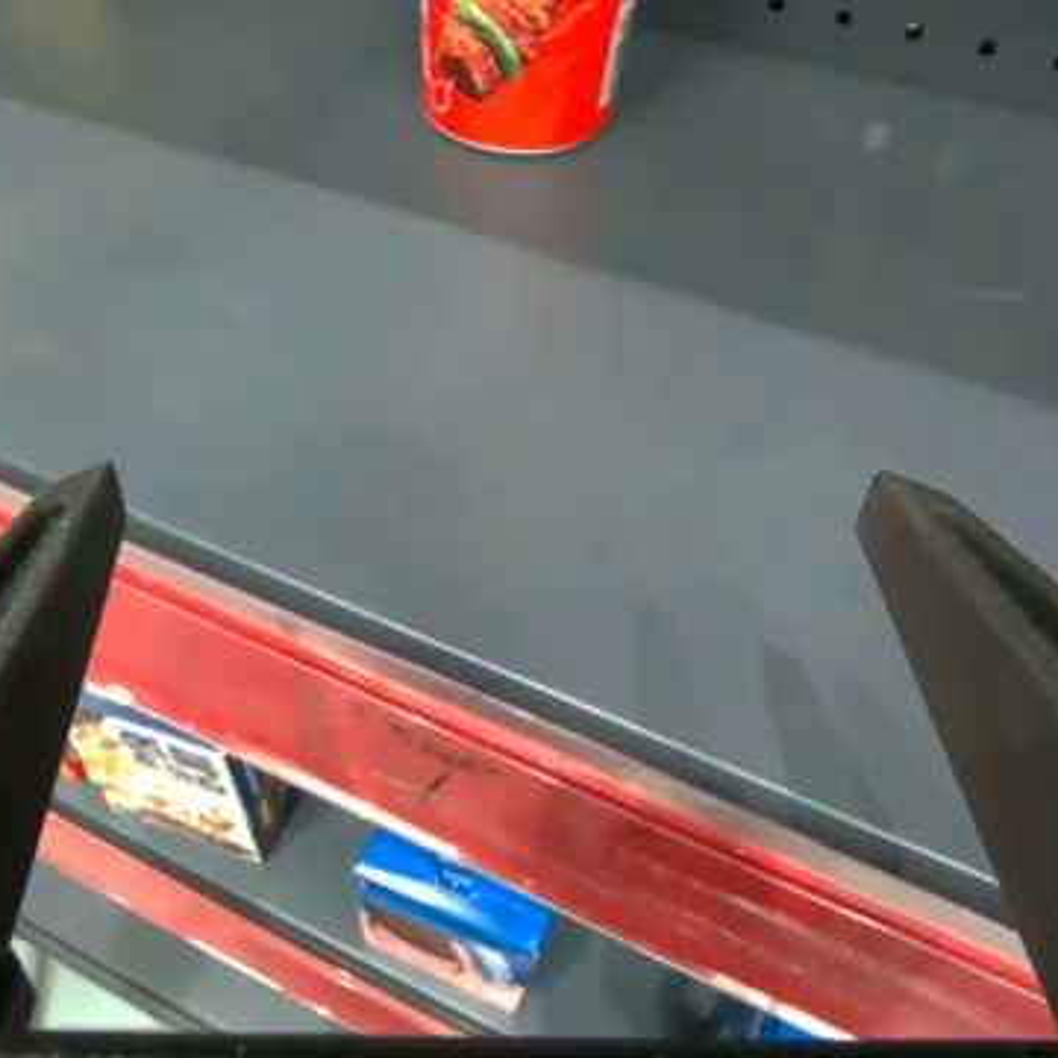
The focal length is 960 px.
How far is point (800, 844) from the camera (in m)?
0.170
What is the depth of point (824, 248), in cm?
26.3
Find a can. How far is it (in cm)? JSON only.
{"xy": [515, 54], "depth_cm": 27.0}
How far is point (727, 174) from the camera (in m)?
0.283
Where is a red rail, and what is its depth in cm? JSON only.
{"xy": [653, 862], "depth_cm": 17.8}
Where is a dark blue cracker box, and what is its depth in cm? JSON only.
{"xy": [456, 924], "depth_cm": 40.9}
